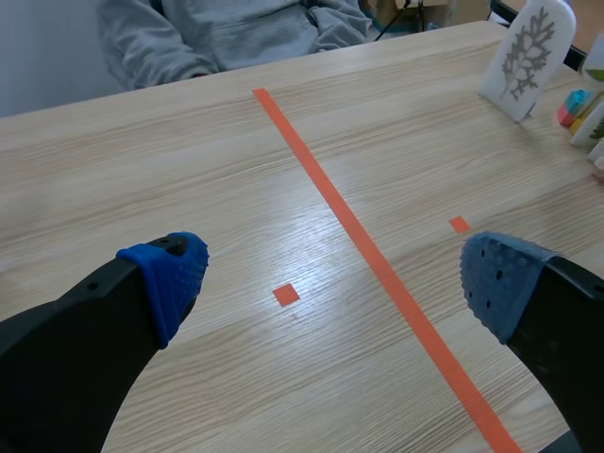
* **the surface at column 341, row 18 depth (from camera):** 83.4 cm.
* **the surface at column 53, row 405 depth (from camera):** 6.5 cm.
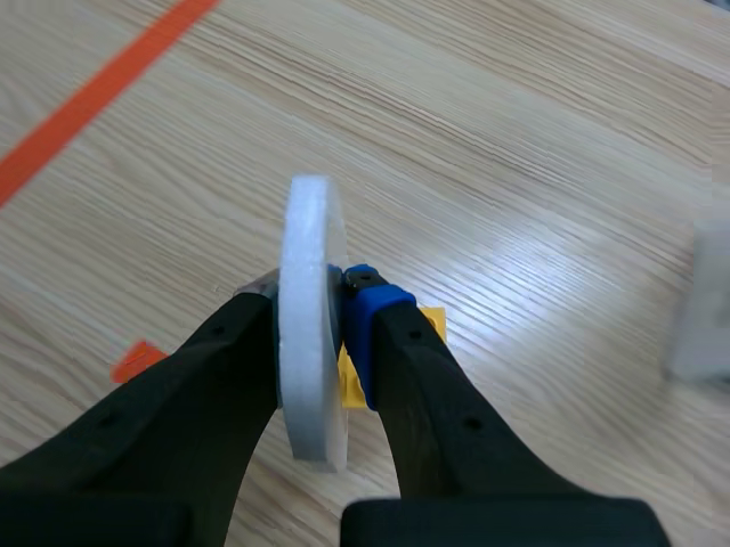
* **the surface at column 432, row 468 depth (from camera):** 6.5 cm.
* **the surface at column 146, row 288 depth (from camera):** 20.2 cm.
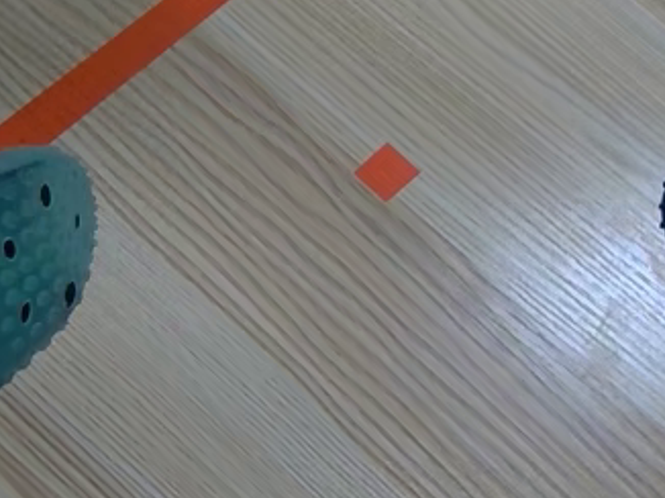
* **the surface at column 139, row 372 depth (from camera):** 30.8 cm.
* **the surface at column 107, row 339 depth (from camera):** 31.2 cm.
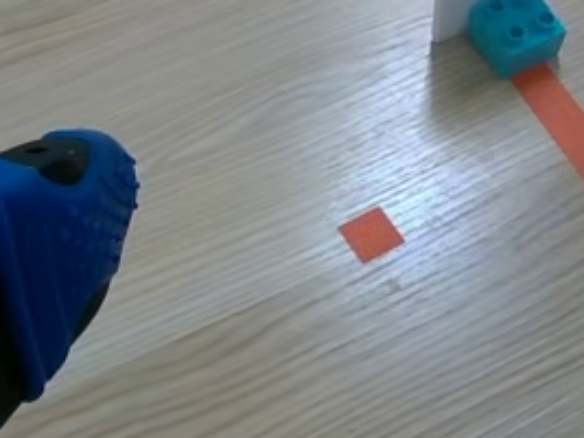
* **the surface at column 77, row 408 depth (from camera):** 33.2 cm.
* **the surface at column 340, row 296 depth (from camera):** 34.2 cm.
